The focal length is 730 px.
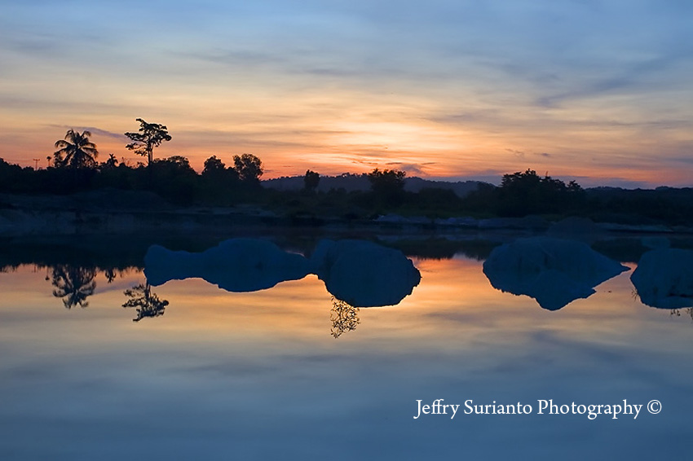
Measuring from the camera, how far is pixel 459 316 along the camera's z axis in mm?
12031

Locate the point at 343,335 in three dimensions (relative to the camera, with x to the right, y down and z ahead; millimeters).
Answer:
(-39, 1439, 9992)

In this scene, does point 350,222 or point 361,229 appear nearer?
point 361,229

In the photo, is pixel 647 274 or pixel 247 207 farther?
pixel 247 207

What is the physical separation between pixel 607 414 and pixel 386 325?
4750mm

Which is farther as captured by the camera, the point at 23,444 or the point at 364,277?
the point at 364,277

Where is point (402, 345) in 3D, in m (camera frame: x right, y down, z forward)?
(0.71, 1.47, 9.30)

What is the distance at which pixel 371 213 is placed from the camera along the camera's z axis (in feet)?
186

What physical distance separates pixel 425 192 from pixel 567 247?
54869mm

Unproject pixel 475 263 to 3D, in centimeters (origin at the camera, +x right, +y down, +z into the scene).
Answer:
(402, 103, 2262)

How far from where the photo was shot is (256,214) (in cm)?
5419

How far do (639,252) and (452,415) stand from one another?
84.9 feet

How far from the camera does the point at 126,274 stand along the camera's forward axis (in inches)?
679

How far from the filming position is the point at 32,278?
53.4 feet

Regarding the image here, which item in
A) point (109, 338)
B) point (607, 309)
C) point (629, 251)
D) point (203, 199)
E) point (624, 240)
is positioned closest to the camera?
point (109, 338)

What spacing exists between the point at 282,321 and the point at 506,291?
623 centimetres

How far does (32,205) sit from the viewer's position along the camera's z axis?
156ft

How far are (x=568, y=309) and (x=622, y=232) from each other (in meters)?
36.7

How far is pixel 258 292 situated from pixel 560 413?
8799 millimetres

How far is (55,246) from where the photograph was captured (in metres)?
26.1

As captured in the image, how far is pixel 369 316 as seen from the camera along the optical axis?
38.3 ft

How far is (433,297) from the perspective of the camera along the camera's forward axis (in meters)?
14.4

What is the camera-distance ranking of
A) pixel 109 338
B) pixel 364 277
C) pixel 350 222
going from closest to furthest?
pixel 109 338, pixel 364 277, pixel 350 222
